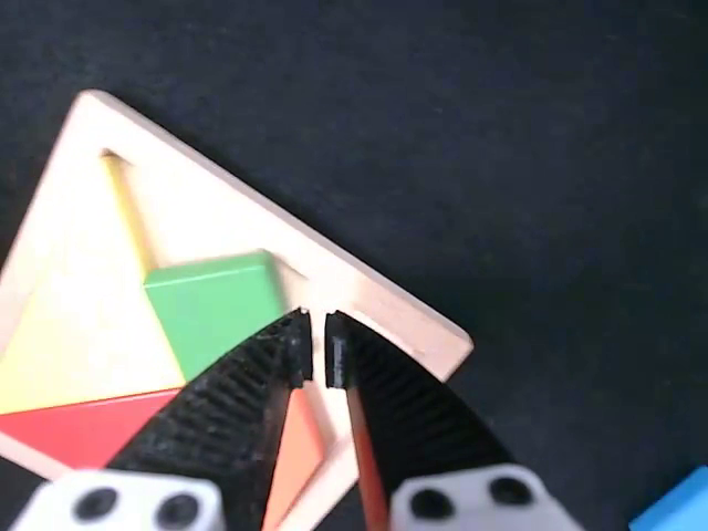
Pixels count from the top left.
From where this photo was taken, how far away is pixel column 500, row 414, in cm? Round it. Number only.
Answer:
17
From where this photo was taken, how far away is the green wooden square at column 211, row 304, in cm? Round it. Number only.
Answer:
14
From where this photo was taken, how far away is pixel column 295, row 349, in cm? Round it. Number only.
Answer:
12
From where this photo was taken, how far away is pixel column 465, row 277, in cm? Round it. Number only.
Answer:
15
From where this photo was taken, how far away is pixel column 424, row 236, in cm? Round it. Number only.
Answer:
15
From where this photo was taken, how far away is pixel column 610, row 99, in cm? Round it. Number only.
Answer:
13
